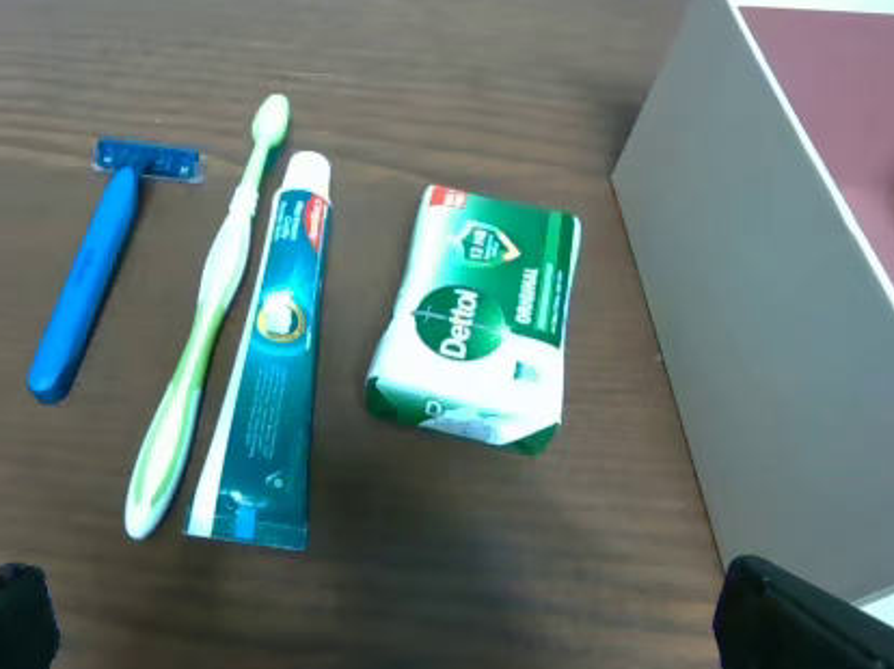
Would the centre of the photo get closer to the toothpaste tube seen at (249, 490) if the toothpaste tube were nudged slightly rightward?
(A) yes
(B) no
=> A
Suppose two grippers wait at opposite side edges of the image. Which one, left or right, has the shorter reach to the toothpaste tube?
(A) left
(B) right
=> A
